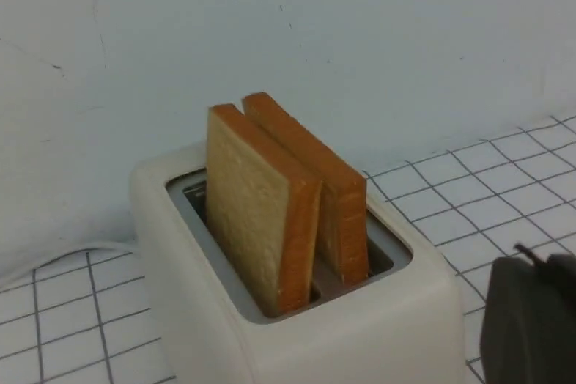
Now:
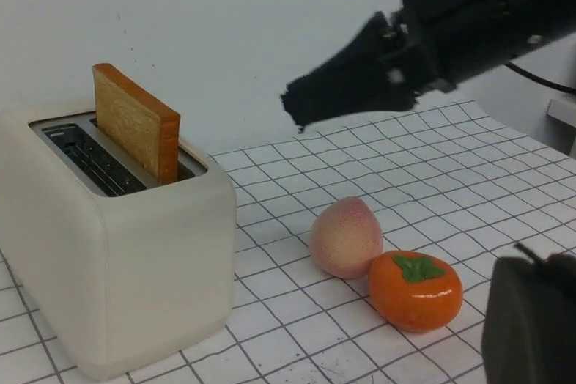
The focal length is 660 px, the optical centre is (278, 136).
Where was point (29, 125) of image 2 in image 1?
[166, 187]
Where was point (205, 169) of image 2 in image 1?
[408, 252]
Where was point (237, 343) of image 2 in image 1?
out of view
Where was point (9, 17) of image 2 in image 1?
[148, 29]
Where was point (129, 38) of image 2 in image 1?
[295, 33]
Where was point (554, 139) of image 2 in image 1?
out of view
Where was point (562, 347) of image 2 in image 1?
on the gripper
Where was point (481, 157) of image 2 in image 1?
out of view
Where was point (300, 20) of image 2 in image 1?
out of view
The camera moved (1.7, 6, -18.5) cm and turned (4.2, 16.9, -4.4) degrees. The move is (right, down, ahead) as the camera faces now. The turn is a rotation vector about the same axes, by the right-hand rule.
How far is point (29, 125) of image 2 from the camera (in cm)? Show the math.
In image 1: (166, 187)
Lens distortion: small
Without the rotation = (166, 187) rotated by (-4.2, -16.9, 4.4) degrees = (-60, 226)
Parallax in y = 226 - 125 = 101 px
Pixels from centre = 226 - 136 = 90 px
Depth = (focal length · move down - pixels from centre · move ahead) / parallax = (660 · 6 - 90 · (-18.5)) / 101 = (3960 - (-1665)) / 101 = 5625 / 101 = 55.7 cm
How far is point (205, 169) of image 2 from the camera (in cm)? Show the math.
In image 1: (408, 252)
Lens distortion: small
Without the rotation = (408, 252) rotated by (-4.2, -16.9, 4.4) degrees = (201, 303)
Parallax in y = 303 - 169 = 134 px
Pixels from centre = 303 - 136 = 167 px
Depth = (focal length · move down - pixels from centre · move ahead) / parallax = (660 · 6 - 167 · (-18.5)) / 134 = (3960 - (-3089.5)) / 134 = 7049.5 / 134 = 52.6 cm
